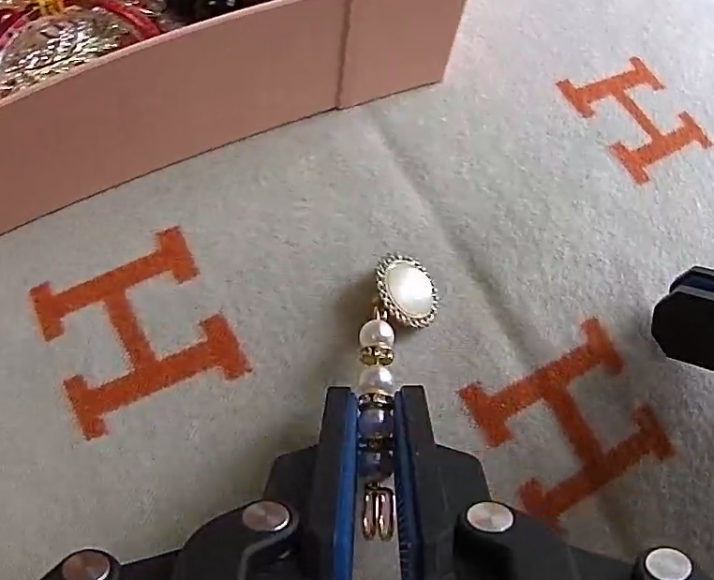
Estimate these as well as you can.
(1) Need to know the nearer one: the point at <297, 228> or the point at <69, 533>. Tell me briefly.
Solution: The nearer one is the point at <69, 533>.
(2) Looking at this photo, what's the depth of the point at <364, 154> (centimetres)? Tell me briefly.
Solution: Roughly 16.1 centimeters from the viewpoint.
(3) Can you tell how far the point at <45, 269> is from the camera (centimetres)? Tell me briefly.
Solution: It's about 14.1 centimeters away.
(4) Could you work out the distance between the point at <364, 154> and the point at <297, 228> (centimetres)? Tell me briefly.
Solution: It's about 3.0 centimeters.
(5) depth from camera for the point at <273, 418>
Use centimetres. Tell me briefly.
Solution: I'd estimate 13.3 centimeters.
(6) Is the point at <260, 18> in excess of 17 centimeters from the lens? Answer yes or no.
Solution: no
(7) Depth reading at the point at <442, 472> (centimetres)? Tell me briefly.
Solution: Roughly 9.2 centimeters from the viewpoint.
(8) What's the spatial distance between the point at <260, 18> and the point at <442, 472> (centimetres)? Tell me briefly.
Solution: The distance is about 10.2 centimeters.
